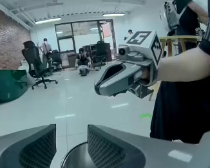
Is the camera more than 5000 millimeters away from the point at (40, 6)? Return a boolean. False
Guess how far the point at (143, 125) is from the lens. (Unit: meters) Approx. 0.900 meters.
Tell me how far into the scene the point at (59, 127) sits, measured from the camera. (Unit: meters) Approx. 0.826 meters.
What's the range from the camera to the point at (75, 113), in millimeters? Approx. 1080 millimeters.
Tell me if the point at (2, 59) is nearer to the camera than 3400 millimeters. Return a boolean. True
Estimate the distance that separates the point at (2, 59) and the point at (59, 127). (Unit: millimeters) Approx. 2539 millimeters.
